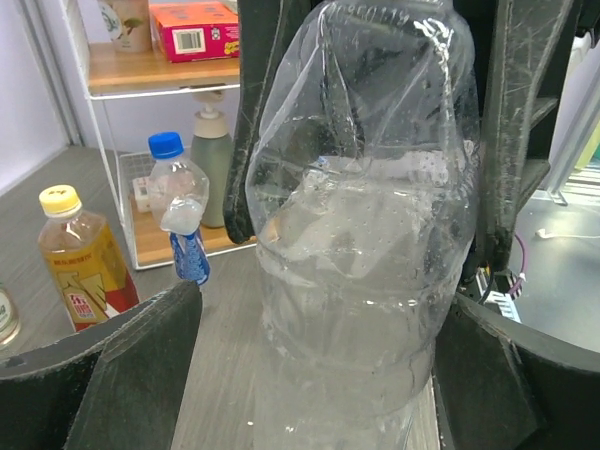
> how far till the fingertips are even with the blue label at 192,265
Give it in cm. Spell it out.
eighteen centimetres
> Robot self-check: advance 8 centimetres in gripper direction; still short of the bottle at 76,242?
yes
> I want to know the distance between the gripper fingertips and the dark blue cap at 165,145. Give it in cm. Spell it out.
twenty-eight centimetres
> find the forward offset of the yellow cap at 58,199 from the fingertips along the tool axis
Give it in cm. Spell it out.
seventeen centimetres
